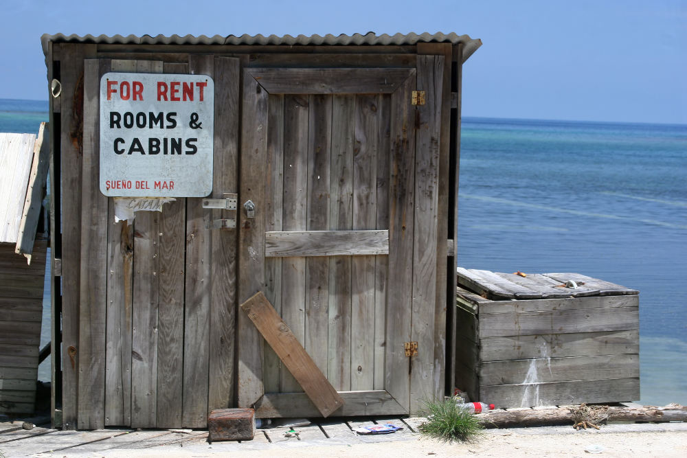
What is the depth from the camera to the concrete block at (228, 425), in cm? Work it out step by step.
Opposite edges: (207, 425), (255, 425)
True size parallel to the image plane ≈ 33.6 cm
Apparent size = 255 - 207 = 48 px
Focal length ≈ 750 px
Distance from the camera = focal length × true size / apparent size = 750 × 33.6 / 48 = 525.0 cm
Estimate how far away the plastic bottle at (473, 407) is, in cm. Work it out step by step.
Opposite edges: (457, 405), (494, 405)
True size parallel to the image plane ≈ 28.2 cm
Apparent size = 494 - 457 = 37 px
Distance from the camera = focal length × true size / apparent size = 750 × 28.2 / 37 = 571.6 cm
